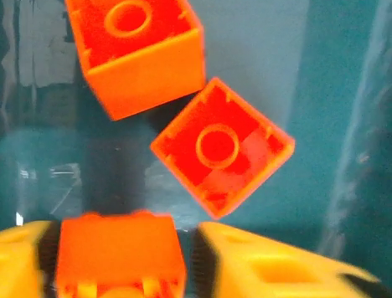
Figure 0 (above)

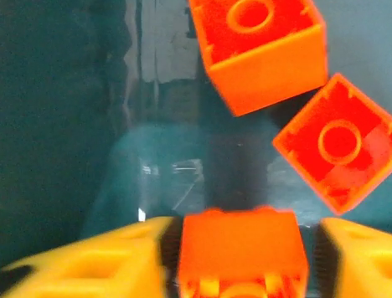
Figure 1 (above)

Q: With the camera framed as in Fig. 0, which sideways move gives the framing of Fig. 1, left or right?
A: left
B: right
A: A
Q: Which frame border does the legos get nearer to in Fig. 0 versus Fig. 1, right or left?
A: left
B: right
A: A
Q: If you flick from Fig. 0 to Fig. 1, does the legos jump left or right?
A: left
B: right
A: B
